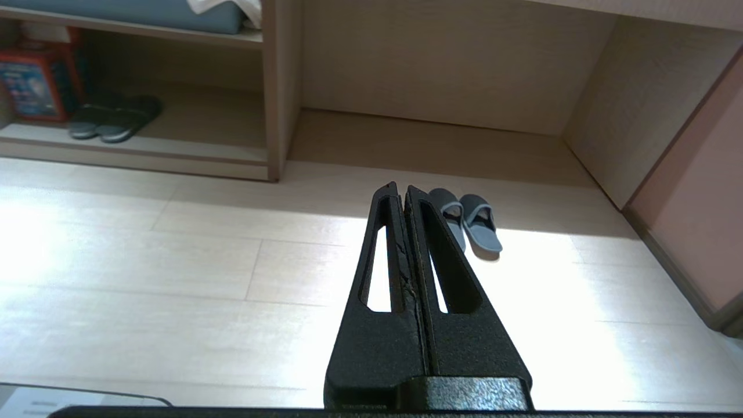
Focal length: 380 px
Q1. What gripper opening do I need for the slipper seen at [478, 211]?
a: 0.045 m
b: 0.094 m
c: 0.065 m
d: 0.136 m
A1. b

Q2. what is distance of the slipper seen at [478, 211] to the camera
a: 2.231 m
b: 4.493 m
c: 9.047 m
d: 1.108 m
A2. d

